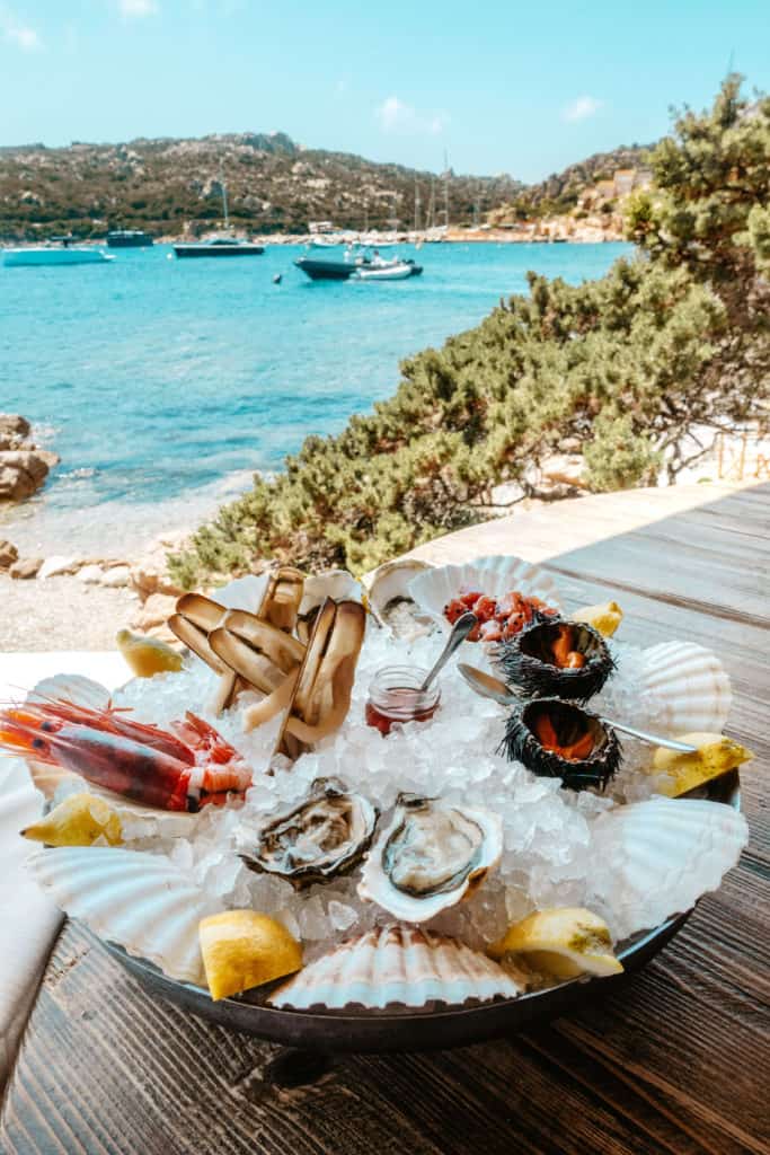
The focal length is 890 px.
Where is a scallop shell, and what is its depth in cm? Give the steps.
Pixel: (396, 973)
Edge pixels: (272, 995), (502, 969)
Size in pixels = √((502 − 272)² + (995 − 969)²) = 231 px
Actual size ≈ 12.0 cm
Distance = focal length × actual size / size in pixels = 890 × 12.0 / 231 = 46.2 cm
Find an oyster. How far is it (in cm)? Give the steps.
Pixel: (430, 857)
Edge pixels: (364, 899), (495, 814)
Size in pixels = √((495 − 364)² + (899 − 814)²) = 156 px
Actual size ≈ 9.3 cm
Distance = focal length × actual size / size in pixels = 890 × 9.3 / 156 = 53.1 cm
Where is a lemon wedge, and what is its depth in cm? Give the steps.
Pixel: (561, 943)
Edge pixels: (487, 948), (611, 949)
Size in pixels = √((611 − 487)² + (949 − 948)²) = 124 px
Actual size ≈ 6.6 cm
Distance = focal length × actual size / size in pixels = 890 × 6.6 / 124 = 47.4 cm
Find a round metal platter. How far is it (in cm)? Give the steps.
Pixel: (416, 1020)
Edge pixels: (152, 993), (683, 923)
Size in pixels = √((683 − 152)² + (993 − 923)²) = 536 px
Actual size ≈ 28.0 cm
Distance = focal length × actual size / size in pixels = 890 × 28.0 / 536 = 46.5 cm
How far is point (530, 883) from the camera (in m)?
0.539
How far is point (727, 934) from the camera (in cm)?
62.3
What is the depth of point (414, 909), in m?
0.497
